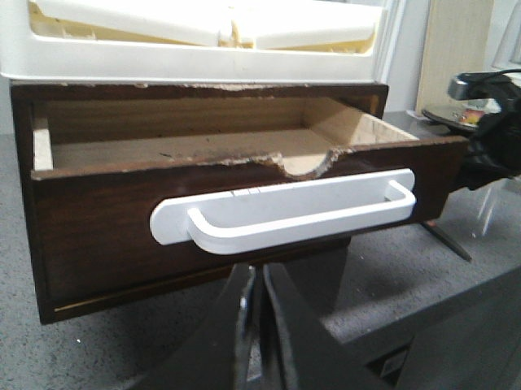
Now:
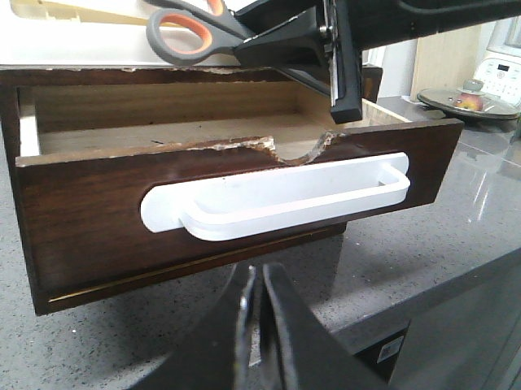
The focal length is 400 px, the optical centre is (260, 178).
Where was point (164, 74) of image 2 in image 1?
[176, 90]
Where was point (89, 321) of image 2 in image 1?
[93, 331]
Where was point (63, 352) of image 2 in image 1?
[68, 361]
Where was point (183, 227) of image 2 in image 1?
[191, 240]
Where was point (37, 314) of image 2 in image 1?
[42, 323]
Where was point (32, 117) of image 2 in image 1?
[46, 130]
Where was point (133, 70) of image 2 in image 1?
[145, 86]
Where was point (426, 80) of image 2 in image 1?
[432, 95]
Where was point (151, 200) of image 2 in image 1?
[161, 213]
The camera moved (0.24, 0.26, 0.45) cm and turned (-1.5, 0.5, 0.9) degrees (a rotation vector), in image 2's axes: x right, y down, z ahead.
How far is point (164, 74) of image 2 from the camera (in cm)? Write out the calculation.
In image 1: (176, 90)
Lens distortion: small
Corrected for the turn = (176, 90) rotated by (1.5, -0.5, -0.9) degrees = (170, 80)
Disparity in x = 170 - 164 = 6 px, too small to triangulate
Estimated depth: about 31.1 cm
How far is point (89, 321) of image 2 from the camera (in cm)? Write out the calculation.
In image 1: (93, 331)
Lens distortion: small
Corrected for the turn = (93, 331) rotated by (1.5, -0.5, -0.9) degrees = (93, 322)
Disparity in x = 93 - 89 = 4 px, too small to triangulate
Estimated depth: about 35.5 cm
